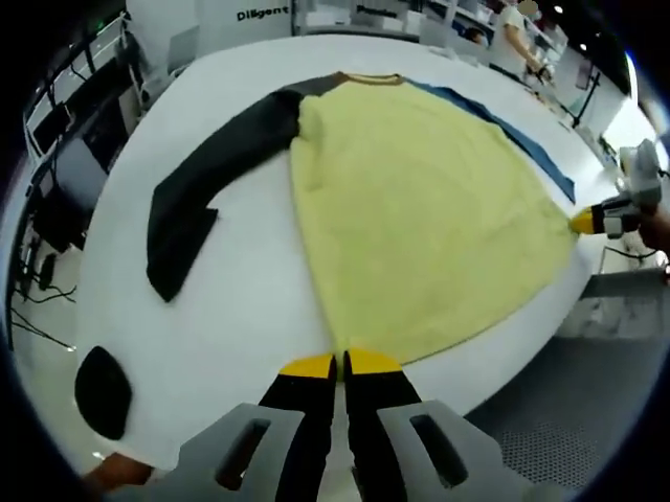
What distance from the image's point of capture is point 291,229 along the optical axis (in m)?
0.16

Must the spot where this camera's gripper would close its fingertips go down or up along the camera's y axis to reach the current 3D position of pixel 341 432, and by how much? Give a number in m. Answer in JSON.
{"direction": "down", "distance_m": 0.061}

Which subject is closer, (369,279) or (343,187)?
(369,279)

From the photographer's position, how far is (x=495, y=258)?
16.0 centimetres

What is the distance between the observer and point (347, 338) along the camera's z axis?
0.12 m

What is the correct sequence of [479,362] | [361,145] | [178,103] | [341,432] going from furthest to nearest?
[178,103], [361,145], [479,362], [341,432]

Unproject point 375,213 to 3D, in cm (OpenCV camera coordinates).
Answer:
(2.6, -2.7, 15.9)

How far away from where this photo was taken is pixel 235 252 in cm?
15.4

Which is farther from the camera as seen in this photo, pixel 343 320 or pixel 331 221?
pixel 331 221

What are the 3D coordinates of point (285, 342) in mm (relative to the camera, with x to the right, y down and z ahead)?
(-34, 57, 128)

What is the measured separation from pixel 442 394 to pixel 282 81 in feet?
1.55

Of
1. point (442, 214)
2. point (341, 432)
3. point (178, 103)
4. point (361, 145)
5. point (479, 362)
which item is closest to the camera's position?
point (341, 432)

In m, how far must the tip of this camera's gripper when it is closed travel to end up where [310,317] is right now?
0.02

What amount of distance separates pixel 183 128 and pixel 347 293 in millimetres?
333

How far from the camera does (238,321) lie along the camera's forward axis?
13.2 cm

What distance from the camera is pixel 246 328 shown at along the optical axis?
130mm

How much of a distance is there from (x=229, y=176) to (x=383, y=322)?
0.18 m

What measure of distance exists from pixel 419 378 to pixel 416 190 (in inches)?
5.93

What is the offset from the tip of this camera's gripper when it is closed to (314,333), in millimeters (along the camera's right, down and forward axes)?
(-13, 1, 8)

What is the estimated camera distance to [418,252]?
5.74 inches

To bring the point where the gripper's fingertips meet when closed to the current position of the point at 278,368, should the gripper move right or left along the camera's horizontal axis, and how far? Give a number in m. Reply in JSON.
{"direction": "left", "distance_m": 0.035}

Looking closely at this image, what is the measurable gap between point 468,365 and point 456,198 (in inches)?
5.79

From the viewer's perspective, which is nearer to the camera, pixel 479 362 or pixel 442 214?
pixel 479 362

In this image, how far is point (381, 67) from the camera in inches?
14.58

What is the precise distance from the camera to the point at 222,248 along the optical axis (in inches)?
6.06

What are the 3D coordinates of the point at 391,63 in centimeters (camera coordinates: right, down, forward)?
(13.1, -47.6, 40.3)

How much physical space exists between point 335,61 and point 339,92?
0.23 m
